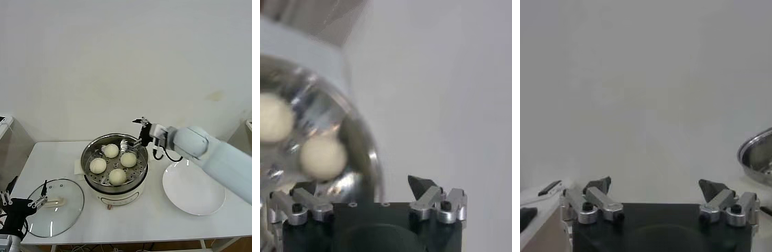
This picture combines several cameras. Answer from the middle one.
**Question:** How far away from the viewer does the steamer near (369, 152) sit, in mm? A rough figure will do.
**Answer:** The camera is 372 mm from the steamer near (369, 152).

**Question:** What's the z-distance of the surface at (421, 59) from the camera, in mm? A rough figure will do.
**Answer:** I'd estimate 584 mm.

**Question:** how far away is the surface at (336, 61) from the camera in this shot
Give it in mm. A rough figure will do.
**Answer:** The depth is 781 mm.

